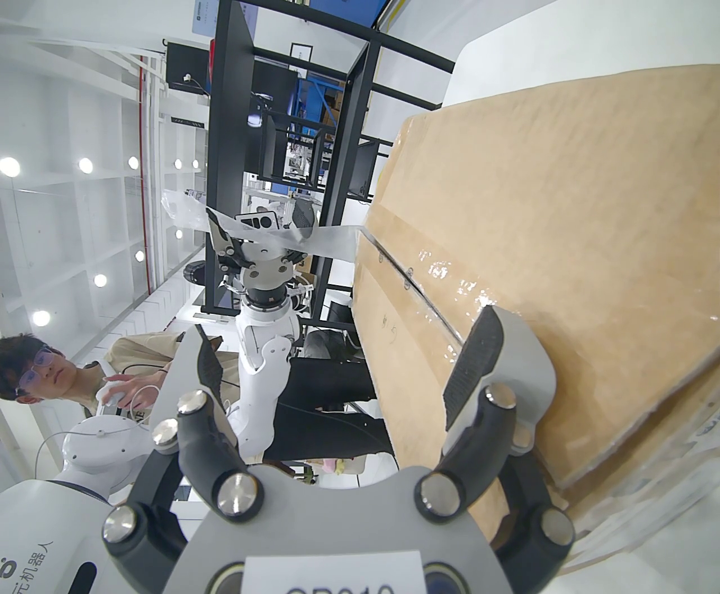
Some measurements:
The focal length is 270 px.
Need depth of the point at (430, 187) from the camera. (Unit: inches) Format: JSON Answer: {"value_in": 7.3}
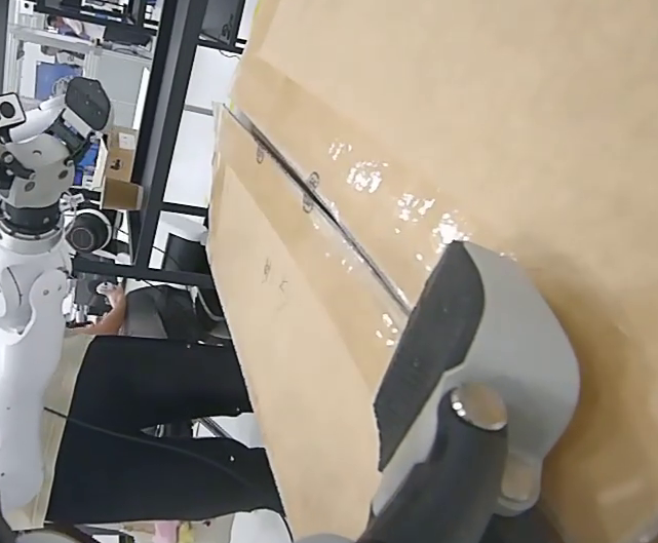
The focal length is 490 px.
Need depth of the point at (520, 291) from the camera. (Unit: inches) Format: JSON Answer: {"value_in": 3.6}
